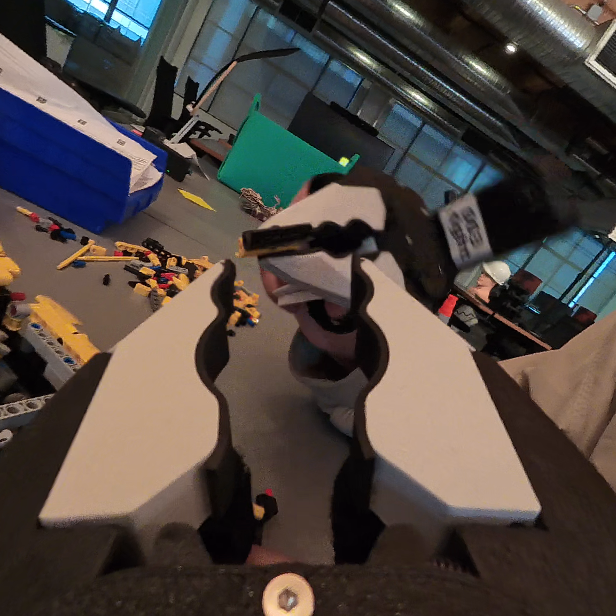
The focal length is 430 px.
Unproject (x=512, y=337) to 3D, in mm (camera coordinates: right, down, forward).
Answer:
(1737, 251, 3691)

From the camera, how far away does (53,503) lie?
63mm

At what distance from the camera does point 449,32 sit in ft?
15.469

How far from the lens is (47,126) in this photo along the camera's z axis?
0.451 meters

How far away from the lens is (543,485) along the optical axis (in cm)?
6.8

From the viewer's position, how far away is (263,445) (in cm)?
33.4

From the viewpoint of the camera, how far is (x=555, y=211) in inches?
8.92

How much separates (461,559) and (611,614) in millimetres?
17

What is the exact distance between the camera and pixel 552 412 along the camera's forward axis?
38.1cm

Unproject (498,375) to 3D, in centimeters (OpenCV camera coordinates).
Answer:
(3.9, 1.4, 8.9)

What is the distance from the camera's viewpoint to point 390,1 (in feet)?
14.841

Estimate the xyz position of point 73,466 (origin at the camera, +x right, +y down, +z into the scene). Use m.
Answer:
(-0.038, 0.025, 0.068)

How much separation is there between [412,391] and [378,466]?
0.018 m

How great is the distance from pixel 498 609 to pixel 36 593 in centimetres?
5.6

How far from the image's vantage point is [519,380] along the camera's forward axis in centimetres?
41.5
